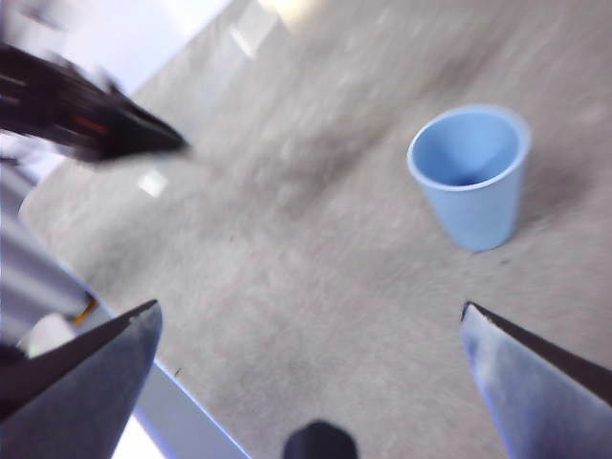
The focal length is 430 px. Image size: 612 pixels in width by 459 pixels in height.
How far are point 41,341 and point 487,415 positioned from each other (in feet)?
1.700

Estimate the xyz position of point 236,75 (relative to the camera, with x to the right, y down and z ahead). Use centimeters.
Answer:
(-13.0, -25.8, 72.9)

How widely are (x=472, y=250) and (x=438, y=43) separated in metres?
0.320

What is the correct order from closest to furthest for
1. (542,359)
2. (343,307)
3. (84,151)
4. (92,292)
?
(542,359)
(84,151)
(343,307)
(92,292)

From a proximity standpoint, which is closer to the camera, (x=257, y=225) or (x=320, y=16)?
(x=257, y=225)

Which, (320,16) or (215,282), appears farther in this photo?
(320,16)

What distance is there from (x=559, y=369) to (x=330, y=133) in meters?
0.498

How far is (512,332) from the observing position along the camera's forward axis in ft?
0.299

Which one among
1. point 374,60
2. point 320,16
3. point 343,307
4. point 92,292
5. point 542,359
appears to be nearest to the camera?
point 542,359

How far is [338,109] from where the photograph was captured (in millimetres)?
572

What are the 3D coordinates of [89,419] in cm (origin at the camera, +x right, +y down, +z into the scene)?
(-4.1, 3.5, 7.9)

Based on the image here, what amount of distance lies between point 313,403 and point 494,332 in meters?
0.301

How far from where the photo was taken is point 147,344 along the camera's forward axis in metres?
0.100

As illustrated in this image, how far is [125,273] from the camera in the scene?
552 mm

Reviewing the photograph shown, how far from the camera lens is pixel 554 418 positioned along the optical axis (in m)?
0.077

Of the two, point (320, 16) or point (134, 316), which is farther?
point (320, 16)

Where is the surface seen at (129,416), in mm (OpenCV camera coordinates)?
(-40, 41, 95)

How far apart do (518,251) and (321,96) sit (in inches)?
13.75

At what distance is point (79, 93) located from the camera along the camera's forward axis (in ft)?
0.973

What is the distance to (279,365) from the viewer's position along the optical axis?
39.7 cm

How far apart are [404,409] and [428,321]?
74 mm

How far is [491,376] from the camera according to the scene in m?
0.097

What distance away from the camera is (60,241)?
2.145 ft
